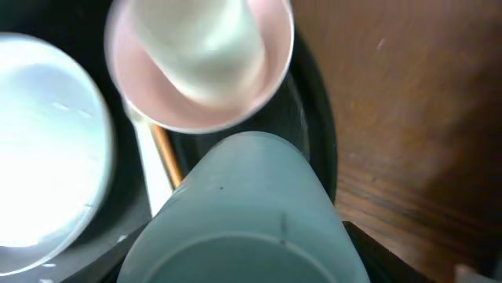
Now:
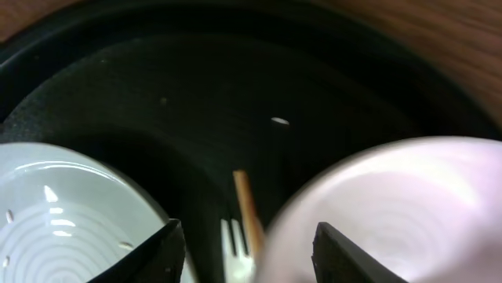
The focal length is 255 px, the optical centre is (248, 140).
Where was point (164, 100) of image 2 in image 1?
[86, 14]
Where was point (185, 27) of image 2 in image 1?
out of view
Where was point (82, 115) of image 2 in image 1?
[35, 32]
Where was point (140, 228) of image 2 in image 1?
[74, 91]
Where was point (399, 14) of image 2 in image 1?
out of view
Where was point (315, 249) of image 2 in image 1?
on the gripper
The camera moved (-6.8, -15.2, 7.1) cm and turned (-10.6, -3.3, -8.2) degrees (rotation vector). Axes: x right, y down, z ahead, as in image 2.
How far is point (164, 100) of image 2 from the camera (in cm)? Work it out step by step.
Same point in image 1: (86, 14)
Lens distortion: small
Corrected for the turn = (86, 14) rotated by (10.6, 3.3, 8.2) degrees = (112, -70)
Shift in y = -70 - 100 = -170 px
Pixels from centre = -70 - 140 = -210 px
Depth = (focal length * move down - pixels from centre * move ahead) / shift = (255 * (-15.2) - (-210) * 7.1) / (-170) = (-3876 - (-1491)) / (-170) = -2385 / (-170) = 14.0 cm
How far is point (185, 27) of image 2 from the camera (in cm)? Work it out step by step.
Same point in image 1: out of view, so can't triangulate
Depth by eye: about 13.3 cm
